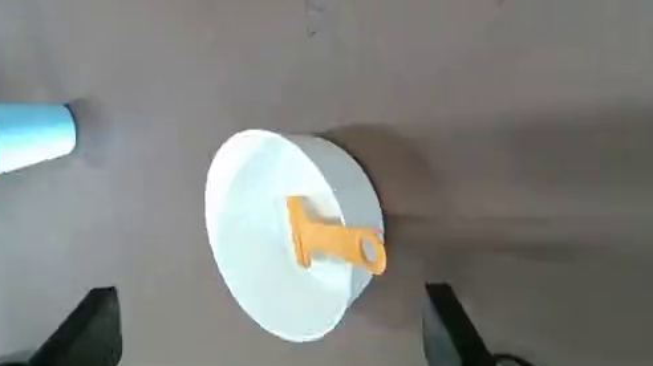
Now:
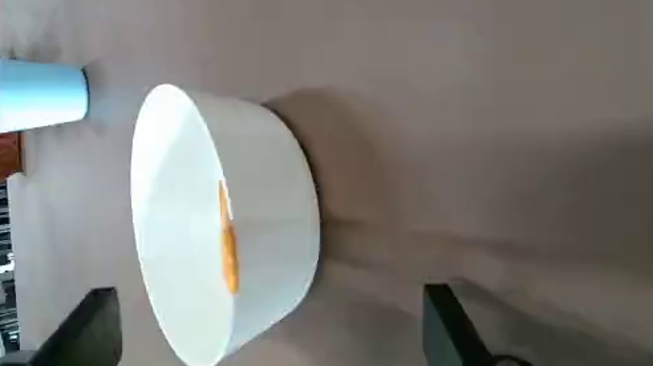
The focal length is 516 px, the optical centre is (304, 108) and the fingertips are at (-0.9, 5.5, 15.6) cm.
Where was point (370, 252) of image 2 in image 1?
[427, 234]
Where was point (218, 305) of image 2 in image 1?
[306, 283]
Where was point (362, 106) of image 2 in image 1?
[412, 135]
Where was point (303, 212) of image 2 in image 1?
[375, 212]
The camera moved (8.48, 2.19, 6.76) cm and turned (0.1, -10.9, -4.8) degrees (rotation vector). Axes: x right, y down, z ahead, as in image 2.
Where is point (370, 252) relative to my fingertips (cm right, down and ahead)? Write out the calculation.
Match in image 1: (427, 234)
Lens distortion: small
Without the rotation = (427, 234) rotated by (-0.1, 10.9, 4.8) degrees = (525, 258)
Shift in x = 525 - 370 = 155 px
Pixels from centre = 525 - 304 = 221 px
Depth = (focal length * move right - pixels from centre * move ahead) / shift = (516 * 8.48 - 221 * 6.76) / 155 = (4375.68 - 1493.96) / 155 = 2881.72 / 155 = 18.6 cm
Right of the camera = (x - centre x) * depth / focal length = (370 - 304) * 18.6 / 516 = 2.4 cm
Down from the camera = (y - centre y) * depth / focal length = (252 - 108) * 18.6 / 516 = 5.2 cm
From the fingertips = (right, down, depth) - fingertips = (2.4, 5.2, 18.6) - (-0.9, 5.5, 15.6) = (3.3, -0.3, 3.0) cm
Between the fingers? no
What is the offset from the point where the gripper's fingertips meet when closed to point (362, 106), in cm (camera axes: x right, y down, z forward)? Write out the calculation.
Match in image 1: (412, 135)
Lens distortion: small
Without the rotation = (412, 135) rotated by (-0.1, 10.9, 4.8) degrees = (517, 151)
Shift in x = 517 - 362 = 155 px
Pixels from centre = 517 - 304 = 213 px
Depth = (focal length * move right - pixels from centre * move ahead) / shift = (516 * 8.48 - 213 * 6.76) / 155 = (4375.68 - 1439.88) / 155 = 2935.8 / 155 = 18.9 cm
Right of the camera = (x - centre x) * depth / focal length = (362 - 304) * 18.9 / 516 = 2.1 cm
Down from the camera = (y - centre y) * depth / focal length = (106 - 108) * 18.9 / 516 = -0.1 cm
From the fingertips = (right, down, depth) - fingertips = (2.1, -0.1, 18.9) - (-0.9, 5.5, 15.6) = (3.0, -5.6, 3.3) cm
Between the fingers? no
